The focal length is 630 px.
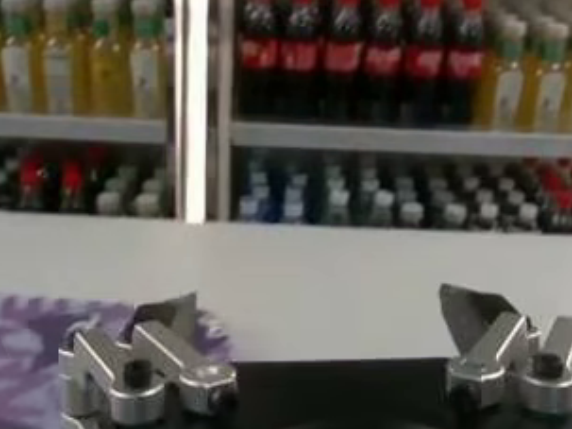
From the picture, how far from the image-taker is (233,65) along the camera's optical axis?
1063mm

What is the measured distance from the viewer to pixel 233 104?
109.3 centimetres

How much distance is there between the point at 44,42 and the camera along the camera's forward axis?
106.6 centimetres

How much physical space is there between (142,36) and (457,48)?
1.739 ft

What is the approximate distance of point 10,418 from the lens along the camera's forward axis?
322 mm

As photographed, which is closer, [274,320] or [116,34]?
[274,320]

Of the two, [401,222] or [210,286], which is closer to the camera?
[210,286]

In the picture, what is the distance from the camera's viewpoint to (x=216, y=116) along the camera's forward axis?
1008 mm

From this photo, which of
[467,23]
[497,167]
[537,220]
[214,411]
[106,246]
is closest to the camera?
[214,411]

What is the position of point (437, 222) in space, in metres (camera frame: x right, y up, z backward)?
(0.280, -0.013, -1.155)

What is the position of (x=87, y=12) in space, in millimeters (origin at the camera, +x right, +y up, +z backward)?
(-353, 360, -1102)

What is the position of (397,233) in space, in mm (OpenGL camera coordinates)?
(101, -17, -568)

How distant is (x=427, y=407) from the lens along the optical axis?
6.33 inches

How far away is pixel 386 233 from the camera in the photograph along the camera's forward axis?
56.8cm

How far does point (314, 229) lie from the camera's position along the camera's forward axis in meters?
0.565

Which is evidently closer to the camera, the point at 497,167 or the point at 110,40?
the point at 110,40

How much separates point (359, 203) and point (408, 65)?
0.873 feet

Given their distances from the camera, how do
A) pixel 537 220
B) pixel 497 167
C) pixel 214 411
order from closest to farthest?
pixel 214 411, pixel 537 220, pixel 497 167

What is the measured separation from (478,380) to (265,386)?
0.056 m

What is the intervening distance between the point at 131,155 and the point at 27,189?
237 millimetres

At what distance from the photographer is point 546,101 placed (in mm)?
1062

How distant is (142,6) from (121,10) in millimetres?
52

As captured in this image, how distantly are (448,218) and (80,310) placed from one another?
848mm
